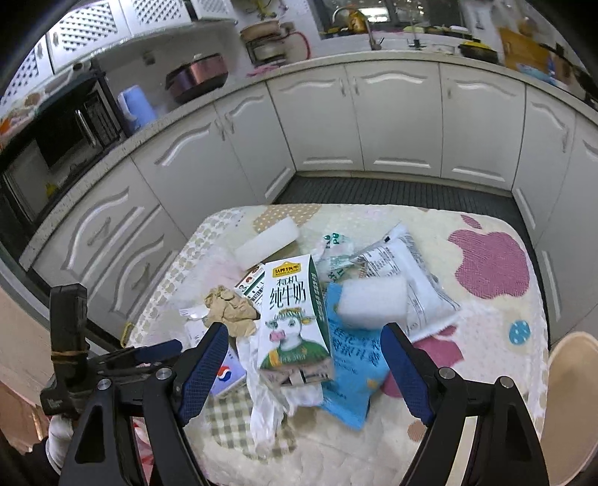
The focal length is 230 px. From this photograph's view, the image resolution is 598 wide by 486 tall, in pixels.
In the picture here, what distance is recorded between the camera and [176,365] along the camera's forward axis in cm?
7.6

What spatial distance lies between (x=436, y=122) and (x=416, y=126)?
112 mm

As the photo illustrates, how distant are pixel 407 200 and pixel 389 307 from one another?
109.7 cm

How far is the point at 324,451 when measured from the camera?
0.154 metres

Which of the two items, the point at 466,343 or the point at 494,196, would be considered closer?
the point at 466,343

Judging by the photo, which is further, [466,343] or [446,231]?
[446,231]

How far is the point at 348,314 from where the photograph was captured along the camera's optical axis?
183mm

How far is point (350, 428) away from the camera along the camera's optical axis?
0.537 feet

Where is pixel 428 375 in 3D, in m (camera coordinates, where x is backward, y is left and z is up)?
(-0.068, -0.047, -0.041)

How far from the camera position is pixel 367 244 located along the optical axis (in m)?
0.293

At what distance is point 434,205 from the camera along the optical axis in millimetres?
1014

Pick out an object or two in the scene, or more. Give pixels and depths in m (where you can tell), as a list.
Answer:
- white sponge [374,303]: 0.177 m
- pale chair [572,393]
- flattened milk carton [295,318]: 0.158 m
- brown paper [232,310]: 0.225 m
- blue packet [355,363]: 0.167 m
- white printed bag [411,273]

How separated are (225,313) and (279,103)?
1.301m

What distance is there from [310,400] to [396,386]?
0.087 metres

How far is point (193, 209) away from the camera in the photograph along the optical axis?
813 mm

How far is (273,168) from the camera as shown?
1.234 metres

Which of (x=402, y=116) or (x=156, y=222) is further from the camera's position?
(x=402, y=116)

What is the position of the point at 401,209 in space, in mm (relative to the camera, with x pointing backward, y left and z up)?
(-317, -151, 84)
